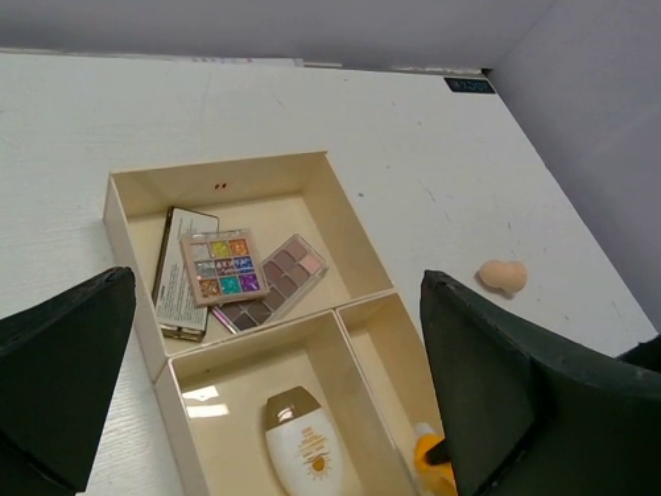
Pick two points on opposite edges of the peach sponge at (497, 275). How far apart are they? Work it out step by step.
Actual span ≈ 5.6 cm
Edge pixels: (478, 274), (526, 278)
Span in pixels = √((526 - 478)² + (278 - 274)²) = 48 px
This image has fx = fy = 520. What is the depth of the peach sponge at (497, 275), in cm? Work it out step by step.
Depth = focal length × actual span / span in pixels = 520 × 5.6 / 48 = 60.7 cm
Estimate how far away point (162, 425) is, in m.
0.411
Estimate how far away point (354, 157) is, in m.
0.669
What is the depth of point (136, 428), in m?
0.404
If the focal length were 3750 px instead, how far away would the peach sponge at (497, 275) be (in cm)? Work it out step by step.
Depth = focal length × actual span / span in pixels = 3750 × 5.6 / 48 = 437.5 cm
